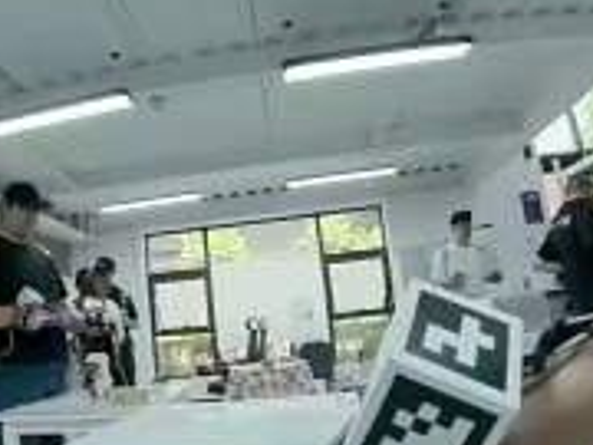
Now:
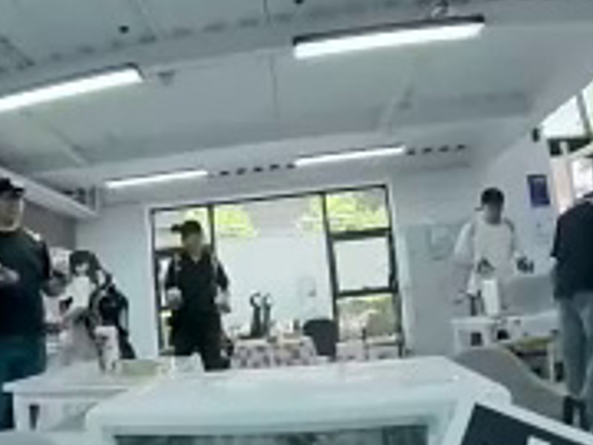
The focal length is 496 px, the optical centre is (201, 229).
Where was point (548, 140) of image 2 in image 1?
[540, 157]
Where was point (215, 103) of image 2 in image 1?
[207, 127]
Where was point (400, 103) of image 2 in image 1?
[390, 124]
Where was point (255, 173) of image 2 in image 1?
[248, 196]
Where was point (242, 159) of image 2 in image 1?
[235, 183]
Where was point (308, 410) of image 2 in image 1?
[303, 444]
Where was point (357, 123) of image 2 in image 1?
[349, 145]
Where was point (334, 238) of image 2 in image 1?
[329, 260]
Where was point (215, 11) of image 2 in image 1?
[205, 36]
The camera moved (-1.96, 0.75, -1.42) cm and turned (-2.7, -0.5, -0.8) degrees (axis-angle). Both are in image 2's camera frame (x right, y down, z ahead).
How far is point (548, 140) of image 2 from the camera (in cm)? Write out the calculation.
Same point in image 1: (540, 157)
Lens distortion: too large to triangulate
Estimated depth ≈ 497.1 cm
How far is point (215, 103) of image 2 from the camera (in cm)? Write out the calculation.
Same point in image 1: (207, 127)
Lens distortion: small
With the camera's turn undone = (207, 127) rotated by (2.7, 0.5, 0.8) degrees = (213, 102)
Disparity in x = 213 - 215 = -2 px, too small to triangulate
Estimated depth ≈ 443.5 cm
